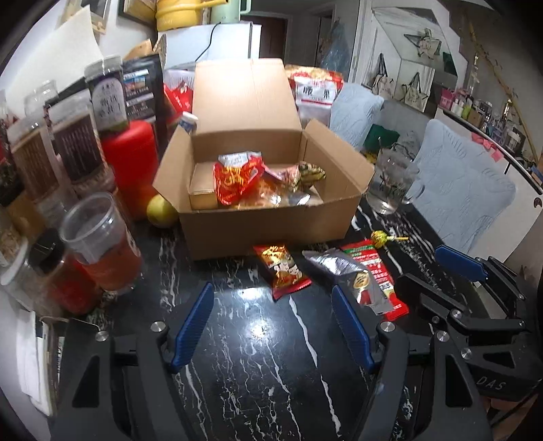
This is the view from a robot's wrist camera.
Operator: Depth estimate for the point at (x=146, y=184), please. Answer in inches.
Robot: 10.9 in
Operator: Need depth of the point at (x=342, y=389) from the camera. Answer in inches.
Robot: 6.4 in
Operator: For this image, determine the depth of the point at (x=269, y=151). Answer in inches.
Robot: 16.8 in
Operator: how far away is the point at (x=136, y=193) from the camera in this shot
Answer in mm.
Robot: 270 mm
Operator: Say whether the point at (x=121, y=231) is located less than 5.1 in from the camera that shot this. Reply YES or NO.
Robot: NO
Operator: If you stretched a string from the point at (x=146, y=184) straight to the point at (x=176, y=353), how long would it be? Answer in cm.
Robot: 28.8 cm
